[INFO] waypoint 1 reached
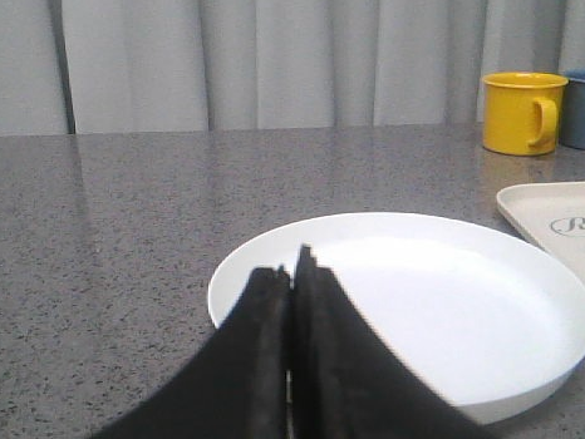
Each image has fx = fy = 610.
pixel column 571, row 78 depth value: 61.0 centimetres
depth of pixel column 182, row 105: 68.8 centimetres
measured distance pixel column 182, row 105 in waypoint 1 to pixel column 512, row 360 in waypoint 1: 49.9 centimetres
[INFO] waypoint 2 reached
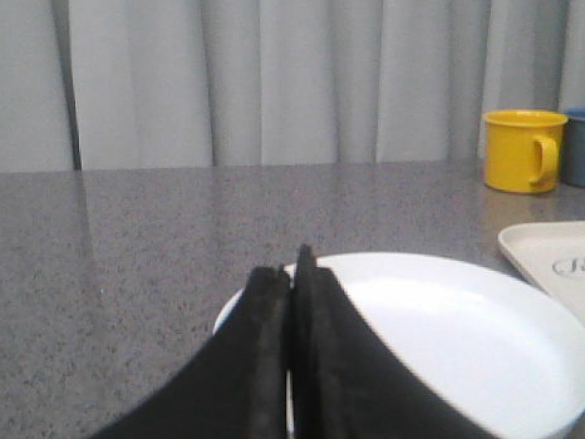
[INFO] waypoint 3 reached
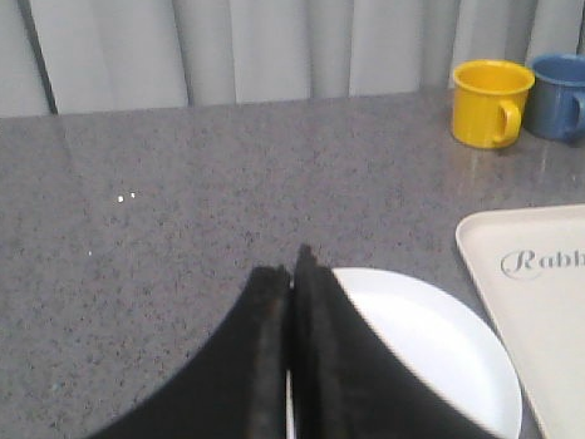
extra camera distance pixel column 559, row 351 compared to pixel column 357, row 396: 33.1 centimetres
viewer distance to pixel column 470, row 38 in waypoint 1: 68.6 centimetres
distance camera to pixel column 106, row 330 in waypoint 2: 36.0 centimetres
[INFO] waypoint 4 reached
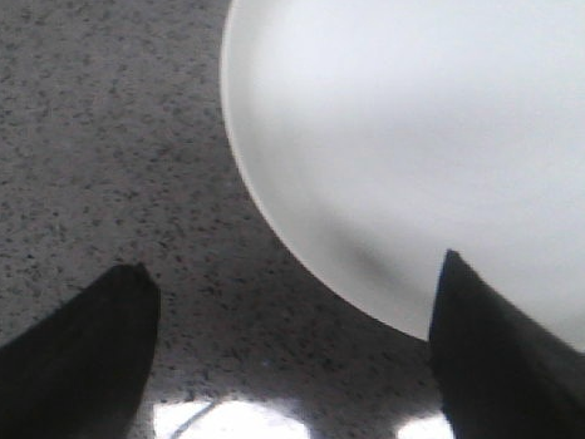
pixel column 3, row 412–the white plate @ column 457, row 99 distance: 19.3 centimetres
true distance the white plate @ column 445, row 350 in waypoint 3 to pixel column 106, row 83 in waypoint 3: 47.9 centimetres
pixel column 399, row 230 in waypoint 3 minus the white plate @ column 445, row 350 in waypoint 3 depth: 10.2 centimetres
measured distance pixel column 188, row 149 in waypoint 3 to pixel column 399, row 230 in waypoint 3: 24.5 centimetres
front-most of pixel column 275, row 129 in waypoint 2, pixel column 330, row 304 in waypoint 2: Pixel column 330, row 304 in waypoint 2
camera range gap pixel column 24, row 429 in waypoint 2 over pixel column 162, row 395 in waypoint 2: 20.6 centimetres
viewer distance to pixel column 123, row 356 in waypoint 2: 33.4 centimetres
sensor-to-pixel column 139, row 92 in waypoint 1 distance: 68.0 centimetres
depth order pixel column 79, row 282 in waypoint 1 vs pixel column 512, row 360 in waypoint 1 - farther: Pixel column 79, row 282 in waypoint 1
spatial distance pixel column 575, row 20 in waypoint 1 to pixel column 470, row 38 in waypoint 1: 11.4 centimetres
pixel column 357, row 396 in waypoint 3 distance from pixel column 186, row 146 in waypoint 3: 59.0 centimetres
